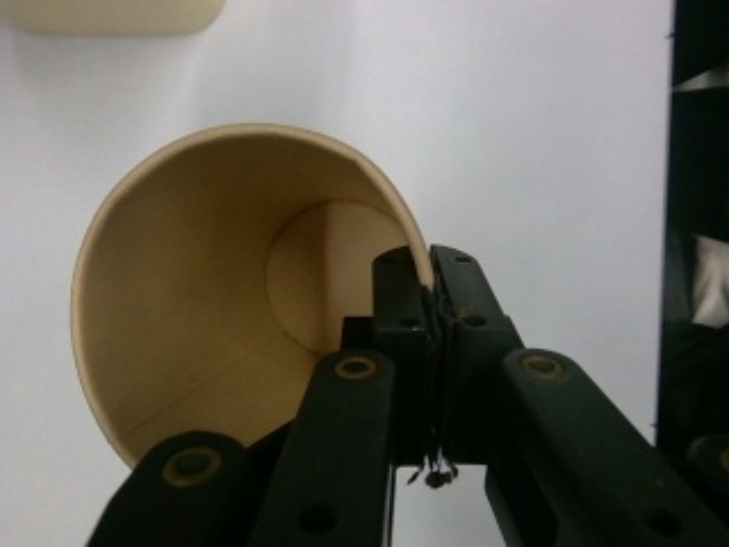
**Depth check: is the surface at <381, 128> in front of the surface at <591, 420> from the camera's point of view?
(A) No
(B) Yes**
(A) No

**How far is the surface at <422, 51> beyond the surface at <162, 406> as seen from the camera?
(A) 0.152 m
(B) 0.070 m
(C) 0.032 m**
(A) 0.152 m

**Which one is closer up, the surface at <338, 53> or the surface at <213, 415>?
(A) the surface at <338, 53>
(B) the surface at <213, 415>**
(B) the surface at <213, 415>

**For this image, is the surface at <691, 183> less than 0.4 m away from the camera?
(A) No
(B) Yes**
(B) Yes

